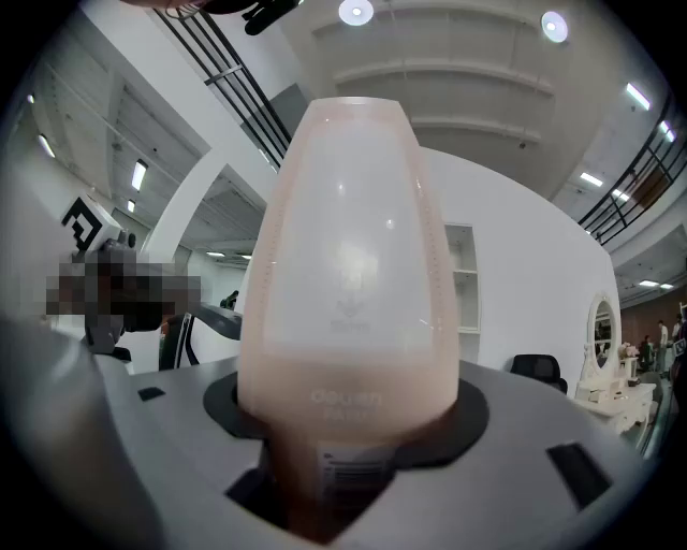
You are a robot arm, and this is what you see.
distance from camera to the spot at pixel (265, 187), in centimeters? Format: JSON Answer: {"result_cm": 186.3}
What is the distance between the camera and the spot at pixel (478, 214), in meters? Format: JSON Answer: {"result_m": 1.056}
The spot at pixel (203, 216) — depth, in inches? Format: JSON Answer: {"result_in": 97.8}
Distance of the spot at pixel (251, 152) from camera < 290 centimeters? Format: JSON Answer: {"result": true}
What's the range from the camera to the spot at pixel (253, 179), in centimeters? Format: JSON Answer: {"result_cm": 165.8}
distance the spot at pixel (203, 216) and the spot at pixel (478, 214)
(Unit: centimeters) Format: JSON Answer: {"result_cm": 413.7}
